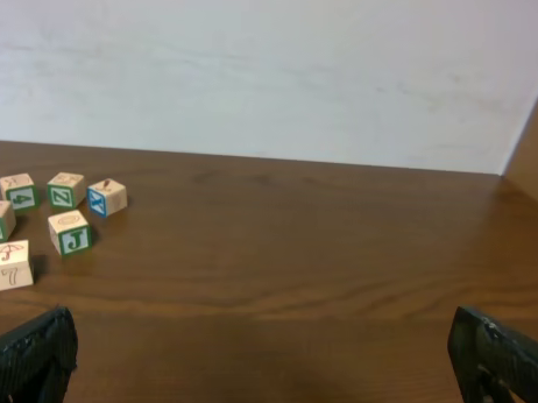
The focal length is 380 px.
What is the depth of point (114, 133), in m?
0.573
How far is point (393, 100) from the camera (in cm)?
60.7
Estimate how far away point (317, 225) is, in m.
0.467
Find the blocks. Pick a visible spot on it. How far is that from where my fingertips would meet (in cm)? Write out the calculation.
Where the fingertips would meet: pixel (255, 341), depth ≈ 9.5 cm
Blocks: pixel (71, 232), depth ≈ 35.7 cm
Ahead = object depth - fingertip depth = 35.7 - 9.5 = 26.2 cm
Right of the fingertips ≈ -17.5 cm
Down from the fingertips ≈ -0.6 cm
Distance = √(ahead² + right² + down²) = √(26.2² + (-17.5)² + (-0.6)²) = 31.5 cm
